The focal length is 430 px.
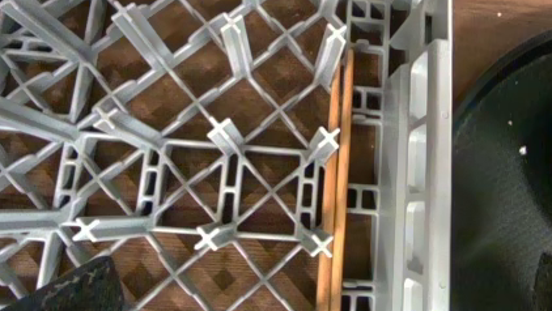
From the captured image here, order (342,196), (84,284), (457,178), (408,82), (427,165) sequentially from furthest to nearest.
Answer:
(457,178) > (342,196) > (408,82) > (427,165) > (84,284)

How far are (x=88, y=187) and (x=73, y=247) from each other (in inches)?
1.46

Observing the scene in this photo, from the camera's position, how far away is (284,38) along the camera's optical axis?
11.53 inches

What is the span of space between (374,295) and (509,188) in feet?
0.42

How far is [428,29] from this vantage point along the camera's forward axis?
0.23 meters

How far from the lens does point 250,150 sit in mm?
284

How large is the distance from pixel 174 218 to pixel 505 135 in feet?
0.79

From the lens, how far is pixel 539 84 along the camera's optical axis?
0.30 meters

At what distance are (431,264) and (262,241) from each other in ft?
0.40

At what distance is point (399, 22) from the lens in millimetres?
291

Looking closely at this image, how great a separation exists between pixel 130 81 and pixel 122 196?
0.242 feet

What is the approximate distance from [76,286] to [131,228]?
0.623 ft

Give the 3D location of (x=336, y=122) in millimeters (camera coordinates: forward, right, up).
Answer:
(277, 40, 22)

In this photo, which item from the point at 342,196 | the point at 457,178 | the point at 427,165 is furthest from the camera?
the point at 457,178

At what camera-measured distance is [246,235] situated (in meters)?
0.28

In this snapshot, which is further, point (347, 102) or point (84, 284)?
point (347, 102)

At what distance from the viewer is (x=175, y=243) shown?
28.7 centimetres

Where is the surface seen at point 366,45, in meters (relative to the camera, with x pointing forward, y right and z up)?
(0.292, 0.065, 0.078)

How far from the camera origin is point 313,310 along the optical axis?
281 mm

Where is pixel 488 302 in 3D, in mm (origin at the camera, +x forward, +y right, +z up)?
(281, 146, -102)

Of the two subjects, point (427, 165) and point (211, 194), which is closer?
point (427, 165)

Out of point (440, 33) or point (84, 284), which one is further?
point (440, 33)

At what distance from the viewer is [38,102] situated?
0.936ft
